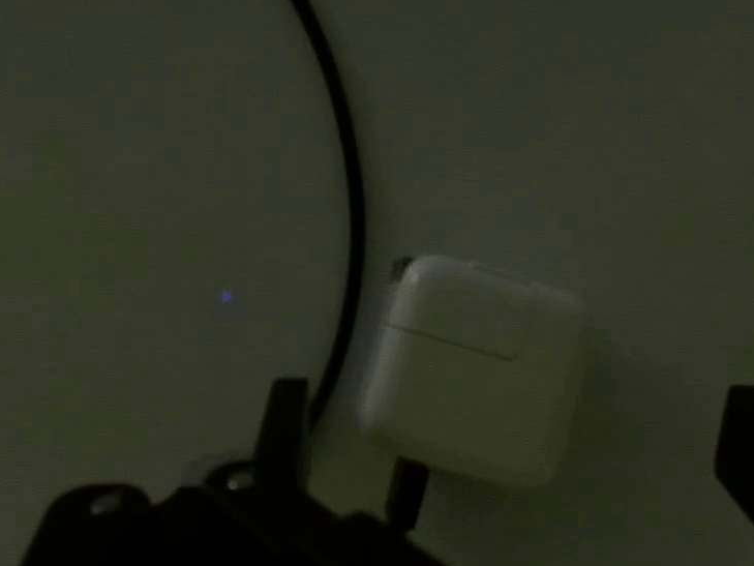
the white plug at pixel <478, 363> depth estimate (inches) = 6.5
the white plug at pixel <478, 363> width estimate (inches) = 1.8
